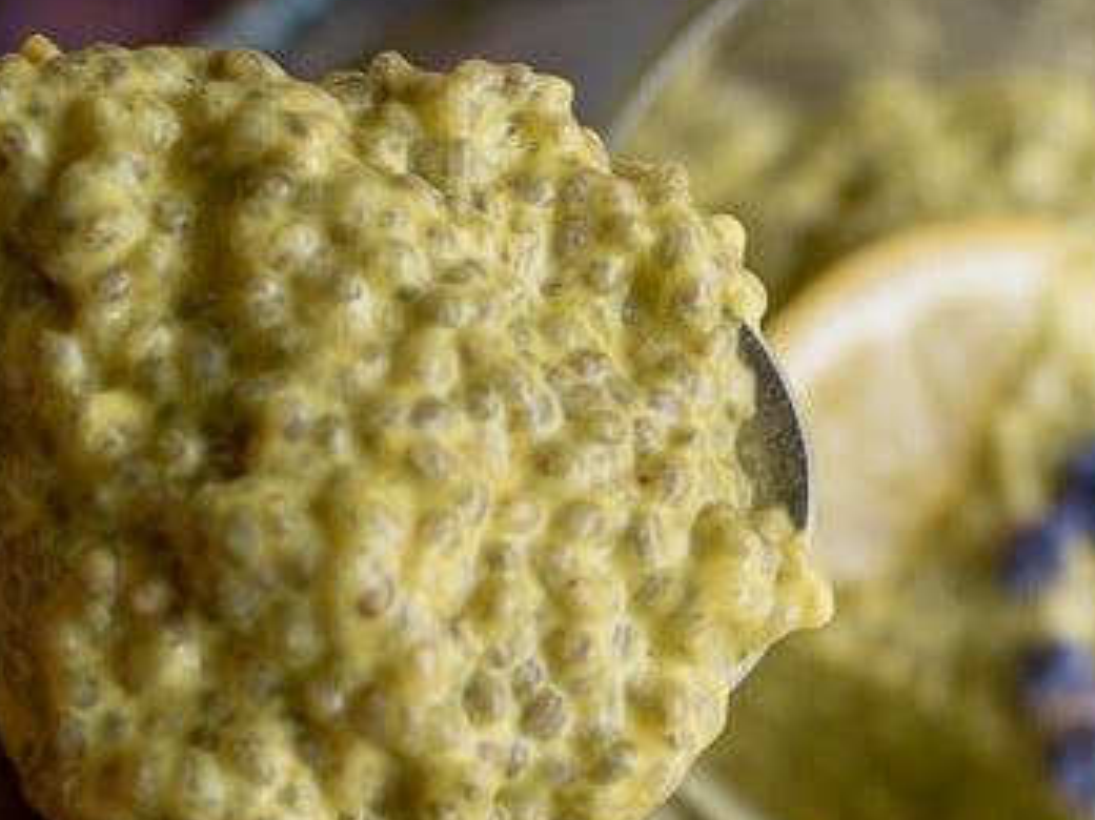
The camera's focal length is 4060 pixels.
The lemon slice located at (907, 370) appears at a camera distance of 29.5 centimeters.
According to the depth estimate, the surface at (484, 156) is 24.4 centimeters from the camera.
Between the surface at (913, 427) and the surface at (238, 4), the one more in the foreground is the surface at (913, 427).
